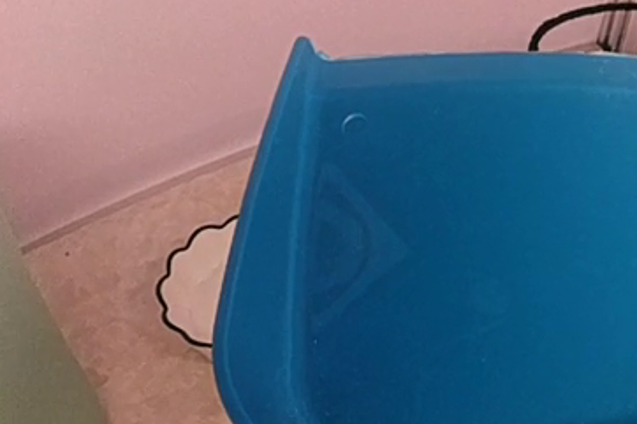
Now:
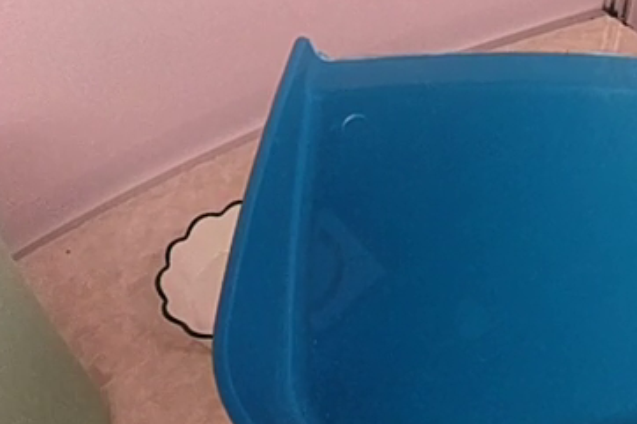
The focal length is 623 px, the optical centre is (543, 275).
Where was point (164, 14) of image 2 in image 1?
[175, 27]
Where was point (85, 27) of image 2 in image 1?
[97, 34]
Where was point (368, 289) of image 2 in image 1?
moved
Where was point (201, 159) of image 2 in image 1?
[201, 170]
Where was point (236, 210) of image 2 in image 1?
[237, 223]
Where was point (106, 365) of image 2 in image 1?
[102, 367]
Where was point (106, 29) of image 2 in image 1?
[118, 37]
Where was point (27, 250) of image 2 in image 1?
[25, 249]
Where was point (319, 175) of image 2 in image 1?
moved
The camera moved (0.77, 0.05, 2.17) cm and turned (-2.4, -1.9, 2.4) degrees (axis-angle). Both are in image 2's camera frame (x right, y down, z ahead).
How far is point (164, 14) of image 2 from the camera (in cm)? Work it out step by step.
In image 1: (175, 27)
Lens distortion: too large to triangulate
Depth ≈ 47.2 cm
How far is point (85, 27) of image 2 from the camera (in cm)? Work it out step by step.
In image 1: (97, 34)
Lens distortion: too large to triangulate
Depth ≈ 41.9 cm
